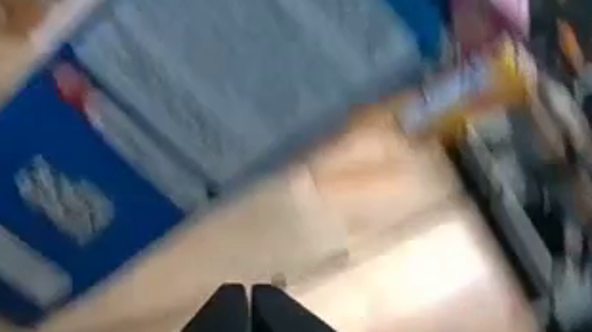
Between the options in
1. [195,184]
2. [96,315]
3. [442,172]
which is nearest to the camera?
[195,184]

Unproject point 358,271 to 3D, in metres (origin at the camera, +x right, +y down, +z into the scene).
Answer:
(0.039, 0.070, 0.416)

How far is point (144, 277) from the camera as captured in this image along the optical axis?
7.52 inches

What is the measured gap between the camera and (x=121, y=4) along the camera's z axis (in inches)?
4.10

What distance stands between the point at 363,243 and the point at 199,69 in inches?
13.78

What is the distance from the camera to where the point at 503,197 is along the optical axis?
756 mm

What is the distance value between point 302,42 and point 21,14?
12.3 centimetres

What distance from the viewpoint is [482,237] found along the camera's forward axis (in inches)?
26.45

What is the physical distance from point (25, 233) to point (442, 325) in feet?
1.32

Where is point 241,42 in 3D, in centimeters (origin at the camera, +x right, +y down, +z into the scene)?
(-1.0, -2.1, 10.8)

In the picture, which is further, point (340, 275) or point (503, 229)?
point (503, 229)

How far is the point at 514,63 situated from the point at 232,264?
1.514ft

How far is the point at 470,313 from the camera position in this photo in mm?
538

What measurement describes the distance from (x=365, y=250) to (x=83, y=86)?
34.7cm

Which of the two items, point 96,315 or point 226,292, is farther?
point 96,315

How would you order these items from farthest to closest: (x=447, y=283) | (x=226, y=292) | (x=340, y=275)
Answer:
(x=447, y=283)
(x=340, y=275)
(x=226, y=292)

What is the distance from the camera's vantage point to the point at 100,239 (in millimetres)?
130

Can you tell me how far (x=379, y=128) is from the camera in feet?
1.97

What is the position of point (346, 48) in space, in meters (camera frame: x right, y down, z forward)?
(0.008, -0.020, 0.109)

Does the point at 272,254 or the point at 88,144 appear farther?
the point at 272,254

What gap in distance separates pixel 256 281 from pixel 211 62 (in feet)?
0.48

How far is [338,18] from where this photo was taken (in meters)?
0.11

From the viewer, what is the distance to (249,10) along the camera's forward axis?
10.5 centimetres
